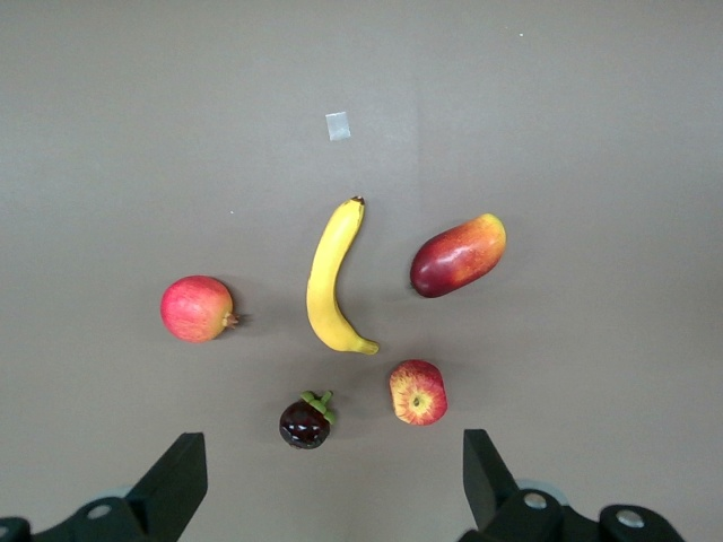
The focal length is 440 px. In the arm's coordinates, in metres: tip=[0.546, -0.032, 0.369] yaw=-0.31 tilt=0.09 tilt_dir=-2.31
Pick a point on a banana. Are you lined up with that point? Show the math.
Banana: at (332, 277)
Going straight down, the gripper lands at: (368, 275)
Error right in the image ≈ -0.040 m
Error up in the image ≈ 0.003 m
Image right, in the arm's axes = (cos(yaw), sin(yaw)) = (cos(-0.31), sin(-0.31)) = (0.952, -0.305)
Image up, in the arm's axes = (-sin(yaw), cos(yaw)) = (0.305, 0.952)
Move = error right × image right + error up × image up = -0.040 × (0.952, -0.305) + 0.003 × (0.305, 0.952) = (-0.037, 0.015) m
Target = tip + move = (0.546, -0.032) + (-0.037, 0.015) = (0.509, -0.017) m
Distance to move = √((-0.037)² + 0.015²) = 0.040 m
Lined up (within 0.02 m)? 0.040 ≥ 0.02, so no
